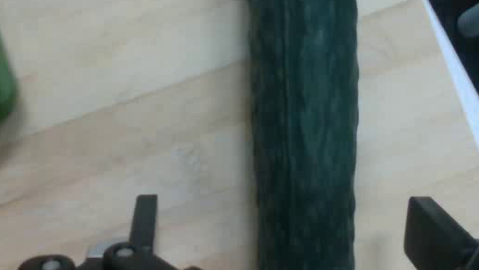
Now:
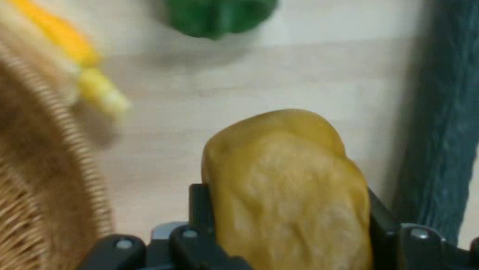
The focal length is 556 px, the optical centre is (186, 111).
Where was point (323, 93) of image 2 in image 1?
[134, 176]
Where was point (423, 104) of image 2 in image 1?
[256, 175]
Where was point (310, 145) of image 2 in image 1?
out of view
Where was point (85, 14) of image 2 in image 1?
out of view
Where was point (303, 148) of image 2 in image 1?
out of view
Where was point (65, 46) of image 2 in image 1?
out of view
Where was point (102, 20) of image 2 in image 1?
out of view
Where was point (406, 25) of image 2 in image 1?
[226, 46]
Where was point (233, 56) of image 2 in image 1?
out of view
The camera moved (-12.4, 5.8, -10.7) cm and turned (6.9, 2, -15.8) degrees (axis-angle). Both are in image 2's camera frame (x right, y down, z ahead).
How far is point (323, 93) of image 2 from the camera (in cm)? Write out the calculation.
Match in image 1: (134, 176)
Lens distortion: small
Corrected for the turn = (134, 176) rotated by (-6.9, -2, 15.8) degrees = (88, 225)
Parallax in x = 88 - 323 = -235 px
Pixels from centre = 88 - 186 = -98 px
Depth = (focal length * move right - pixels from centre * move ahead) / parallax = (556 * (-12.4) - (-98) * (-10.7)) / (-235) = (-6894.4 - 1048.6) / (-235) = -7943 / (-235) = 33.8 cm
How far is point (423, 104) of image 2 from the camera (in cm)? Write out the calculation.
Match in image 1: (256, 175)
Lens distortion: small
Corrected for the turn = (256, 175) rotated by (-6.9, -2, 15.8) degrees = (208, 257)
Parallax in x = 208 - 423 = -215 px
Pixels from centre = 208 - 186 = 22 px
Depth = (focal length * move right - pixels from centre * move ahead) / parallax = (556 * (-12.4) - 22 * (-10.7)) / (-215) = (-6894.4 - (-235.4)) / (-215) = -6659 / (-215) = 31.0 cm
